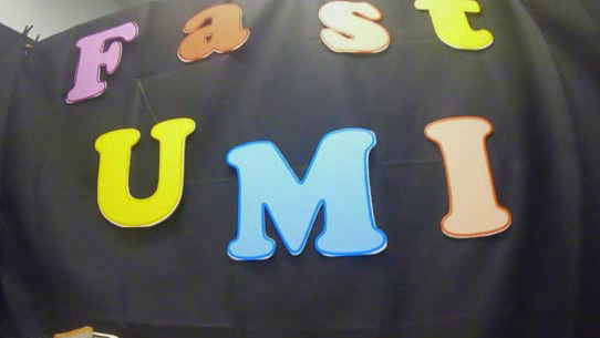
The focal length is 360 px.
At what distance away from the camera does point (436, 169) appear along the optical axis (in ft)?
2.545

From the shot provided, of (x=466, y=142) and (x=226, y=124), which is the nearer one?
(x=466, y=142)

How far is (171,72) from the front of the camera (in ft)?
3.245

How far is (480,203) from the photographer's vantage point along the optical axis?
2.413 feet

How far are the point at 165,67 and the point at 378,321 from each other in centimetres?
96.7

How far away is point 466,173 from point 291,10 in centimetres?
70.8

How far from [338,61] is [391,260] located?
573 mm

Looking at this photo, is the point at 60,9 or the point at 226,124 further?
the point at 60,9

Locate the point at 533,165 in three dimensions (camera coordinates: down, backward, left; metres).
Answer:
(-0.035, -0.740, -0.556)

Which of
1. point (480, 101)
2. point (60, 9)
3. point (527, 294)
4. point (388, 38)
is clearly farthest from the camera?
point (60, 9)

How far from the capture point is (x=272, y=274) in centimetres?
75.5

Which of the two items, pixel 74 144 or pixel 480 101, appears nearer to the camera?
pixel 480 101

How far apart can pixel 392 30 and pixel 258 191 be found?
2.034ft

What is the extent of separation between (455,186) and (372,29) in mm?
527

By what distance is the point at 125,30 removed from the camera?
107.9 centimetres

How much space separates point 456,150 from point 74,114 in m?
1.108

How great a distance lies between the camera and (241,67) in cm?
94.7

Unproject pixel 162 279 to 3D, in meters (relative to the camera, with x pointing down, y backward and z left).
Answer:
(0.299, -0.787, 0.330)

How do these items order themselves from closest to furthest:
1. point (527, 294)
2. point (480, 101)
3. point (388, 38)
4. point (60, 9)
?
point (527, 294)
point (480, 101)
point (388, 38)
point (60, 9)

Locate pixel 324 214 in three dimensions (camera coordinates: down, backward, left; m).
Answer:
(0.112, -0.784, -0.055)

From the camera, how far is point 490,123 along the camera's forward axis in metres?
0.788

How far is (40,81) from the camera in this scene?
1.101 m

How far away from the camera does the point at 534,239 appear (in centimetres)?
69.5
